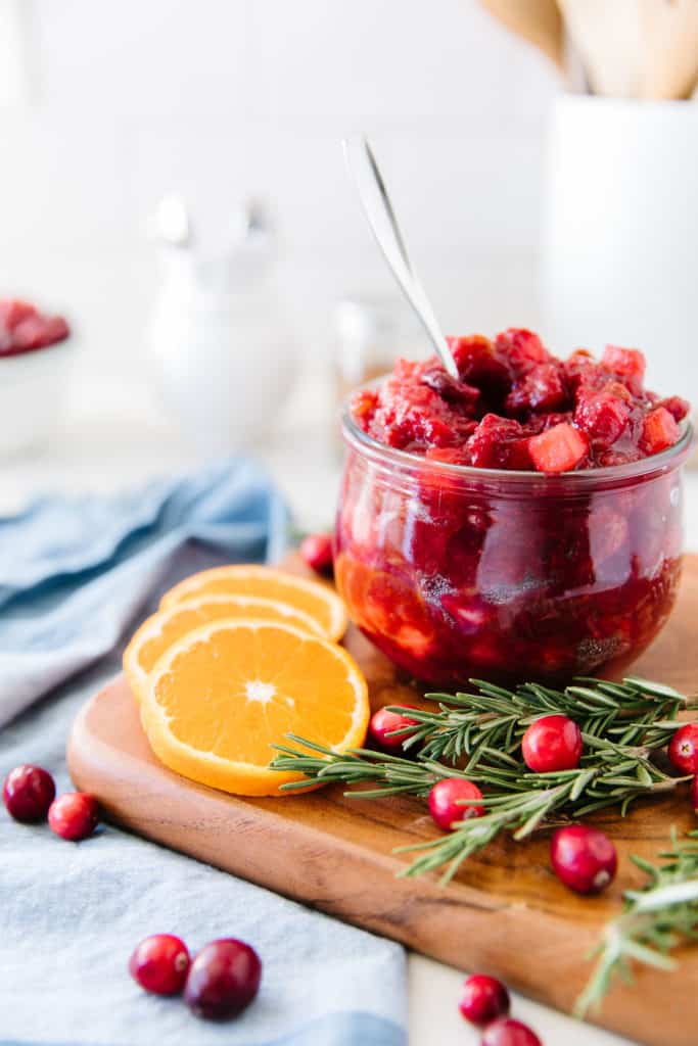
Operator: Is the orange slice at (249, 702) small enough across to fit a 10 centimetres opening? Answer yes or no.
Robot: Yes
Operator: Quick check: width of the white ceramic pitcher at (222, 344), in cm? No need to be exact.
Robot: 7
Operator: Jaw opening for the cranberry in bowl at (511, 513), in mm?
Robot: 109
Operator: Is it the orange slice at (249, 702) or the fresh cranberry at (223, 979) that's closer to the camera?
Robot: fresh cranberry
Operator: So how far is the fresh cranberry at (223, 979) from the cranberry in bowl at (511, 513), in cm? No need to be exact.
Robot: 16
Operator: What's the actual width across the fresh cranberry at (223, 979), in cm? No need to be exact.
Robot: 2
